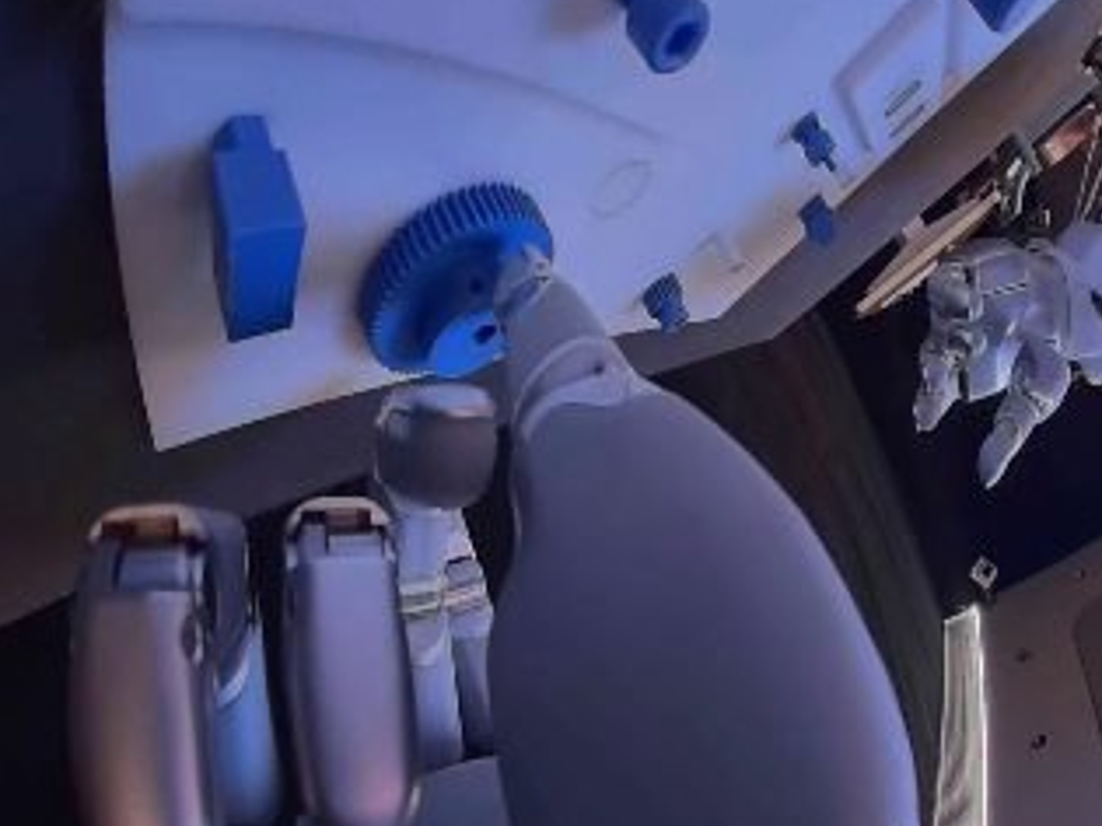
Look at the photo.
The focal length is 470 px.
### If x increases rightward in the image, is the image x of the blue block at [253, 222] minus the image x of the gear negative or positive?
Negative

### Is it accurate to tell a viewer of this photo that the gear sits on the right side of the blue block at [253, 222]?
Yes

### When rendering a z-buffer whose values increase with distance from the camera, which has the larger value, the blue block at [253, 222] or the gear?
The gear

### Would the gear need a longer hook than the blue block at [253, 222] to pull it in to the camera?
Yes

